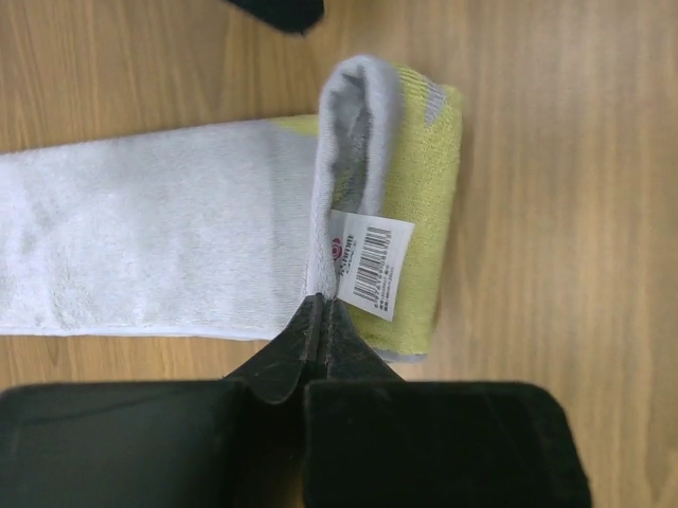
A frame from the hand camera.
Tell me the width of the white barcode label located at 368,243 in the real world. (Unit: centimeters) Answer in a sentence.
The breadth of the white barcode label located at 368,243 is about 2.4 centimeters.
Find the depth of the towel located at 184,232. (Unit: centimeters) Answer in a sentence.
Along the camera's viewing axis, the towel located at 184,232 is 25.0 centimeters out.
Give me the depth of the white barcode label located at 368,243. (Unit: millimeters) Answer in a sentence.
Looking through the camera, the white barcode label located at 368,243 is about 148 millimeters away.
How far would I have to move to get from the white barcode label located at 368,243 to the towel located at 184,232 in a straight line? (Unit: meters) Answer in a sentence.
The estimated distance from the towel located at 184,232 to the white barcode label located at 368,243 is 0.146 meters.
